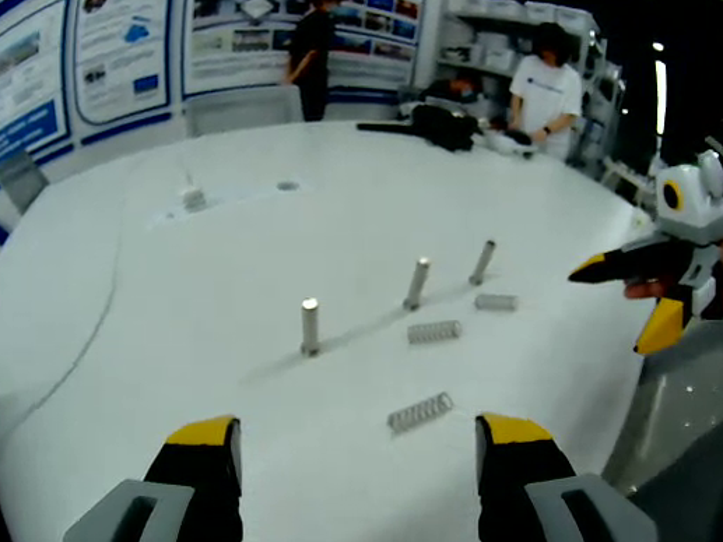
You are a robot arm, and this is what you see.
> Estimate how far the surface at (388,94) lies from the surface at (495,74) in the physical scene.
About 1.03 metres.
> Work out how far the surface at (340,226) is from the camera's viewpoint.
About 0.42 metres.
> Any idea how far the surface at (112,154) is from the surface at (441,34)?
About 3.02 metres.
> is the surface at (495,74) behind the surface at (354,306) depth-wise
Yes.
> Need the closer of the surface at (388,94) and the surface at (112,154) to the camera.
The surface at (112,154).
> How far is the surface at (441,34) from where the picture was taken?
About 2.16 metres.
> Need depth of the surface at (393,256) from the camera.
About 0.37 metres.
